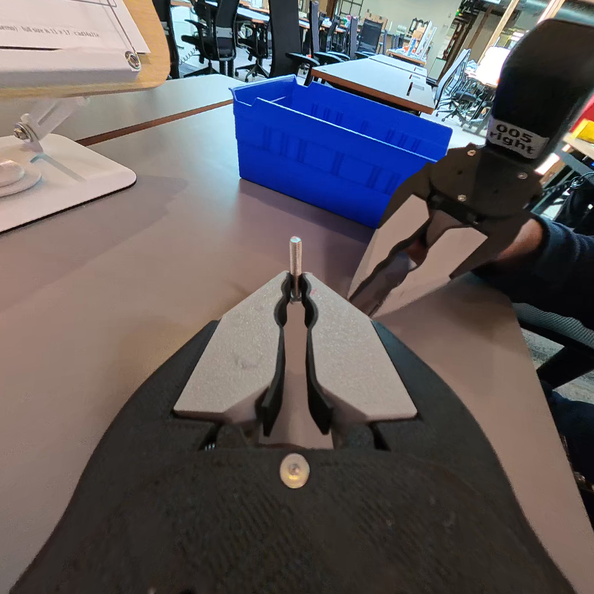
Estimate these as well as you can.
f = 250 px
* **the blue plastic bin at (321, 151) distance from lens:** 29.6 cm
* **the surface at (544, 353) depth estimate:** 136.7 cm
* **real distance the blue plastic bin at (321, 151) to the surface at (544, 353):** 177.3 cm
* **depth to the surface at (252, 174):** 35.1 cm
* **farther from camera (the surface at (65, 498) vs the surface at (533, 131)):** The surface at (533, 131)
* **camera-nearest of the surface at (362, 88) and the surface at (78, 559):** The surface at (78, 559)
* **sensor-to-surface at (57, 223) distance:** 23.5 cm
